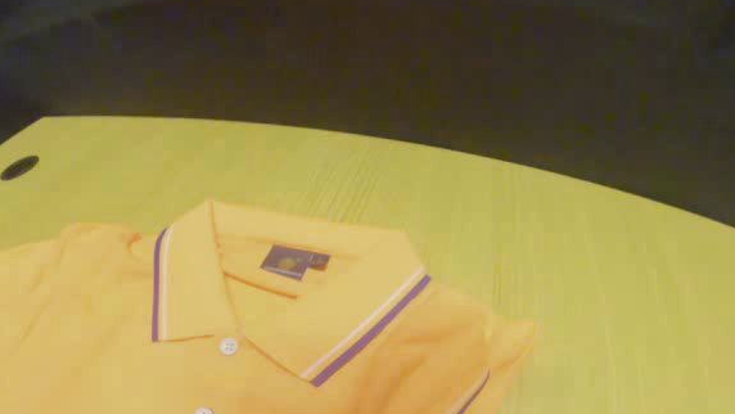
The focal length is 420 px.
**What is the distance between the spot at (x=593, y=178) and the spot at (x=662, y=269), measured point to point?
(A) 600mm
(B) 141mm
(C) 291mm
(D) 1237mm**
(B) 141mm

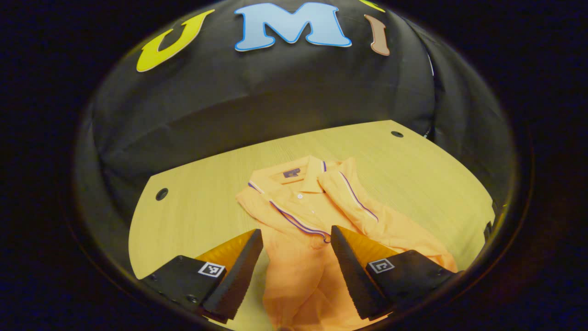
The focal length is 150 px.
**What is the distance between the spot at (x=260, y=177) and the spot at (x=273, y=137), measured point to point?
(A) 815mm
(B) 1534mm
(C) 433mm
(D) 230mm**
(D) 230mm

